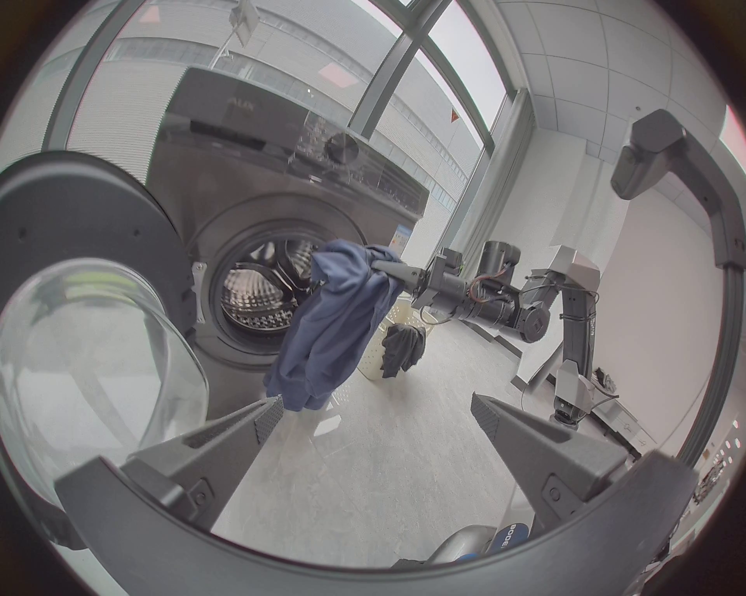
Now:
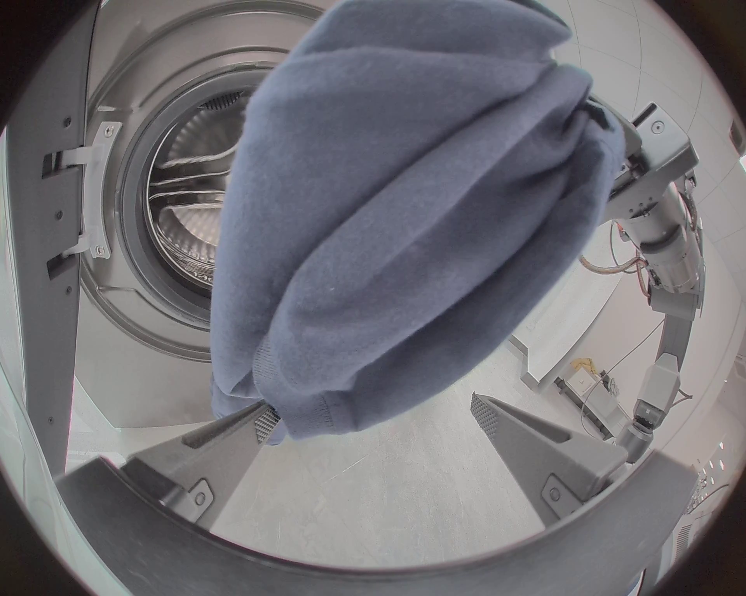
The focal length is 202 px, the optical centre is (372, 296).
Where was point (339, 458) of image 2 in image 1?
[337, 440]
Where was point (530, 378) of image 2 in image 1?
[520, 380]
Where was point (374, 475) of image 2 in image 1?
[363, 453]
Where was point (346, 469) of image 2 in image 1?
[342, 447]
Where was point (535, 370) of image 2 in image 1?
[524, 372]
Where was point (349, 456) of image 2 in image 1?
[345, 439]
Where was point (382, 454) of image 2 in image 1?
[370, 439]
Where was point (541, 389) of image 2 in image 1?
[532, 390]
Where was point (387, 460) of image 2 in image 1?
[373, 443]
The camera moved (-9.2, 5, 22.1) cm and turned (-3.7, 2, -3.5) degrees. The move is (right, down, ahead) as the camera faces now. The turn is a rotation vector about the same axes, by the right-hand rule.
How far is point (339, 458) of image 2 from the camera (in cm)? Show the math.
In image 1: (337, 440)
Lens distortion: too large to triangulate
Depth by eye ≈ 42.2 cm
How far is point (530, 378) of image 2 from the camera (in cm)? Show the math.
In image 1: (520, 380)
Lens distortion: too large to triangulate
Depth by eye ≈ 125.5 cm
